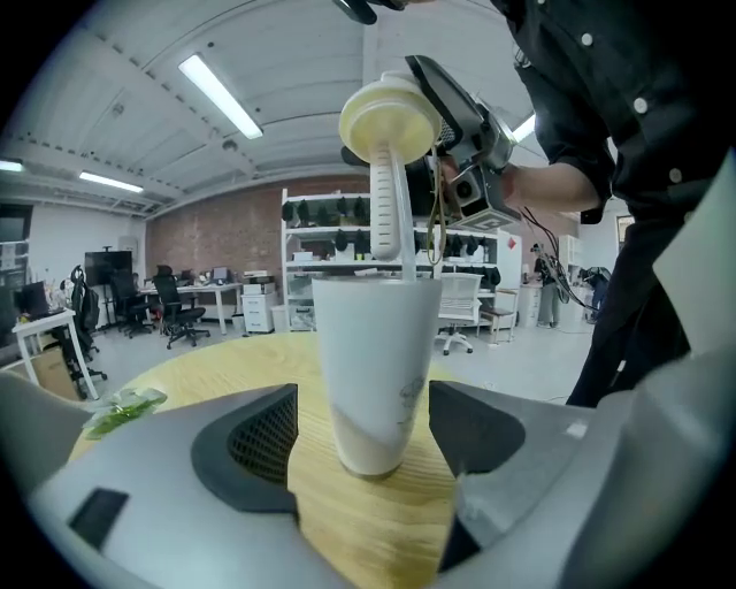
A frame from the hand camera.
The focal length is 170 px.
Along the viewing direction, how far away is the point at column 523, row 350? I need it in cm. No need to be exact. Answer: 180 centimeters
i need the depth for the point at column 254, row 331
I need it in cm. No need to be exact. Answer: 244 centimeters
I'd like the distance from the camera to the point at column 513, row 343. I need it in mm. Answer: 1993 millimeters
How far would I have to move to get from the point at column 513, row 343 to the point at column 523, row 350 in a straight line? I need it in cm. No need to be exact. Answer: 20 centimeters
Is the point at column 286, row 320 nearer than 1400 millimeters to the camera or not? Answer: No
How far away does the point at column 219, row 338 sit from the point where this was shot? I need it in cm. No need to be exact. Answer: 217 centimeters
